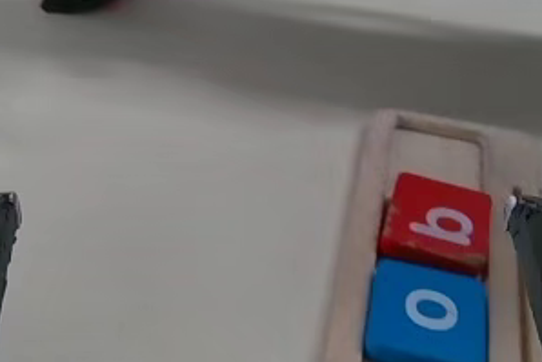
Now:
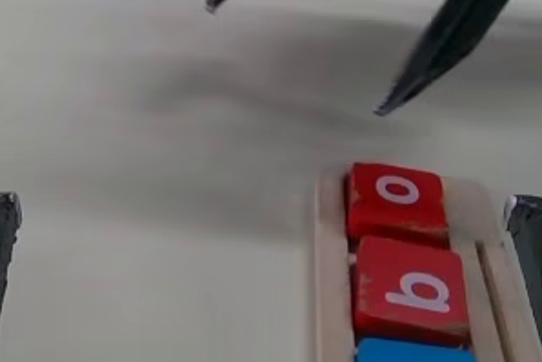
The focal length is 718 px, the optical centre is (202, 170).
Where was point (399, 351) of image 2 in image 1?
[413, 274]
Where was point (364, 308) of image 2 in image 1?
[388, 234]
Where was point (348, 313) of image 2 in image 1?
[374, 237]
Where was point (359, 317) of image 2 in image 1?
[383, 241]
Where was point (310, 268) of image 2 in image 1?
[347, 199]
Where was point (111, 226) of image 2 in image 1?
[173, 149]
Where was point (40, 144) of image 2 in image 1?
[121, 76]
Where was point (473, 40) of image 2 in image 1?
moved
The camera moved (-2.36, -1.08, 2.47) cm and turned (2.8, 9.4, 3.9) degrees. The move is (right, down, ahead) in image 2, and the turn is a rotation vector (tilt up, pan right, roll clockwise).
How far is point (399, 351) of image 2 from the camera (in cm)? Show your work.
In image 1: (413, 274)
Lens distortion: small
With the camera's turn undone = (413, 274) rotated by (-2.8, -9.4, -3.9) degrees = (299, 296)
Disparity in x = 299 - 399 = -100 px
Pixels from centre = 299 - 202 = 97 px
Depth = (focal length * move right - pixels from centre * move ahead) / disparity = (718 * (-2.36) - 97 * 2.47) / (-100) = (-1694.48 - 239.59) / (-100) = -1934.07 / (-100) = 19.3 cm
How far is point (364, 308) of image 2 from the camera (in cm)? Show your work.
In image 1: (388, 234)
Lens distortion: small
With the camera's turn undone = (388, 234) rotated by (-2.8, -9.4, -3.9) degrees = (272, 259)
Disparity in x = 272 - 364 = -92 px
Pixels from centre = 272 - 202 = 70 px
Depth = (focal length * move right - pixels from centre * move ahead) / disparity = (718 * (-2.36) - 70 * 2.47) / (-92) = (-1694.48 - 172.9) / (-92) = -1867.38 / (-92) = 20.3 cm
